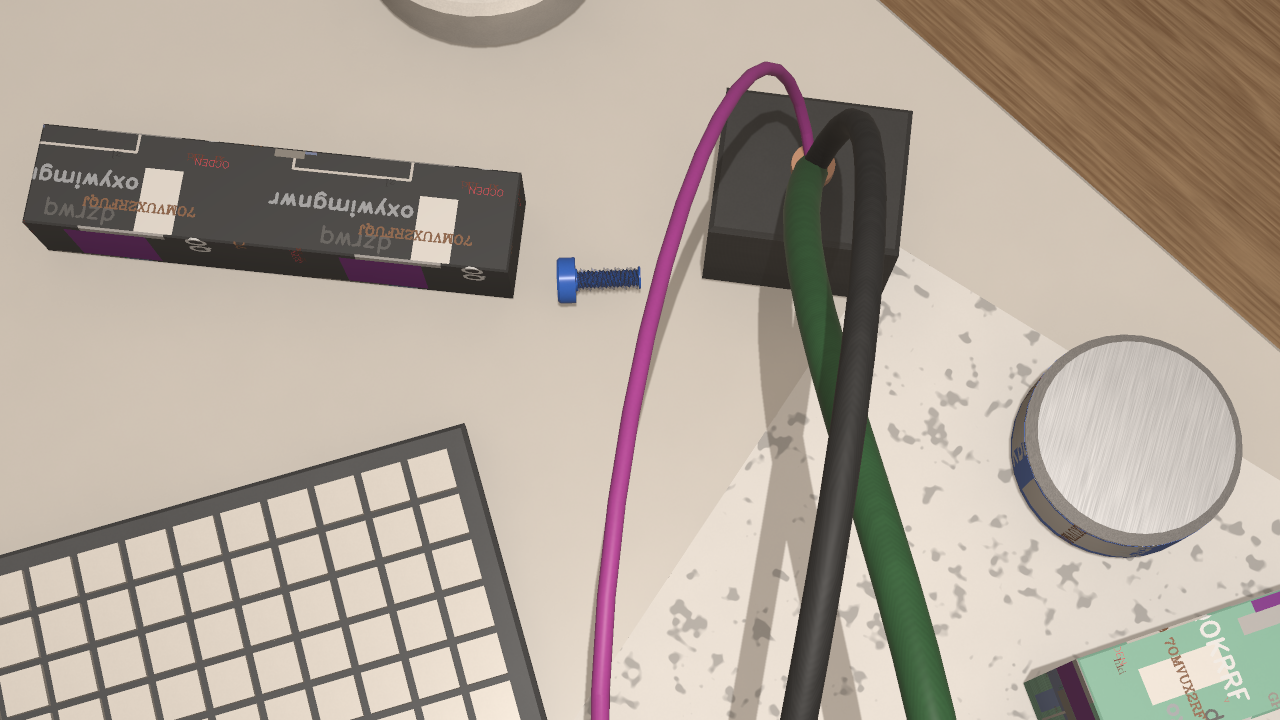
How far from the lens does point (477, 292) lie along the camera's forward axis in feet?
2.38

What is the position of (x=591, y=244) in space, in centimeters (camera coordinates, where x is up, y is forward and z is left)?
(4.9, 73.7, 2.0)

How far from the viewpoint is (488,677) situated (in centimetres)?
67.0

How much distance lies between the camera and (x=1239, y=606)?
61.0 centimetres

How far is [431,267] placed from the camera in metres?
0.70

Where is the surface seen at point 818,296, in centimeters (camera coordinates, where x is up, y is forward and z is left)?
(2.1, 57.0, -5.8)

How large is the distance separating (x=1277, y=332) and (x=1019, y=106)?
0.27m

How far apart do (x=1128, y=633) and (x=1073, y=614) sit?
0.074 feet

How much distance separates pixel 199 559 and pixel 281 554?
0.105ft

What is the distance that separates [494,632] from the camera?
678 mm

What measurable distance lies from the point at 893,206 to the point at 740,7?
5.59 inches

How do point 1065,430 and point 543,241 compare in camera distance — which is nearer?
point 1065,430

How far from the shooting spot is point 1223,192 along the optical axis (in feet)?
4.58

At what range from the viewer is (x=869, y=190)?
0.52 meters

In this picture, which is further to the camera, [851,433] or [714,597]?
[714,597]

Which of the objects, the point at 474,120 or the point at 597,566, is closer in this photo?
the point at 597,566

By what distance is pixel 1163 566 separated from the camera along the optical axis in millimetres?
701
